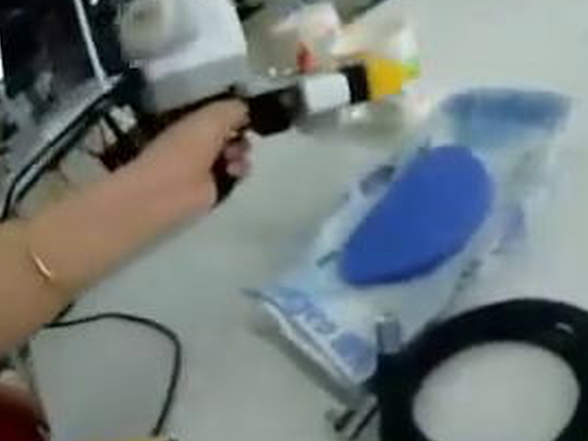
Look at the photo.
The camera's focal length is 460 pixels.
What's the distance from my viewpoint to the surface at (385,40) (centimeters)? A rough figure will do. Spell it out.
thirty-four centimetres
camera to the surface at (529,270) distance pls
Report lengths in centimeters. A rough figure will do. Spell it out.
twenty-one centimetres
Is the surface at (448,356) nearer the camera than the surface at (137,95), or is it the reverse?
the surface at (448,356)
What depth does the camera see the surface at (325,84) at (centimeters)? A rough figure will do. Spell it out.
twenty-eight centimetres
what depth is the surface at (231,154) at
Report lengths in centimeters. A rough figure will do. Spell it out.
thirty centimetres
